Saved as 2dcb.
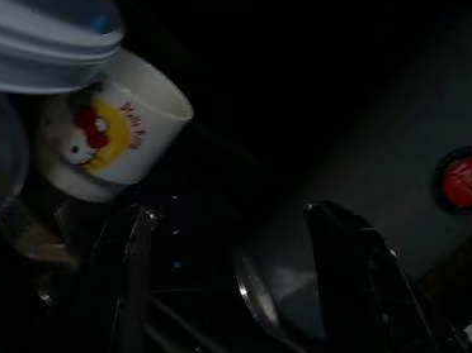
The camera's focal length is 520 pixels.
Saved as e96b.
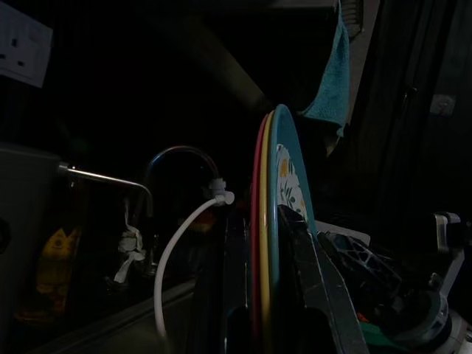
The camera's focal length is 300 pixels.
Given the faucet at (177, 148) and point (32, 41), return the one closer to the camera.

Point (32, 41) is nearer.

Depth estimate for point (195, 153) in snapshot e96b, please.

0.604 metres.

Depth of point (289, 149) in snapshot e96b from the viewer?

It's 0.193 metres away.

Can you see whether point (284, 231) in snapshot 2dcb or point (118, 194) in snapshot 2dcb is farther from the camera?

Point (284, 231) in snapshot 2dcb is more distant.

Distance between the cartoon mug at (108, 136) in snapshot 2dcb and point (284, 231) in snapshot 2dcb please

~0.158 metres

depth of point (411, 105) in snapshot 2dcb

Roughly 0.348 metres.

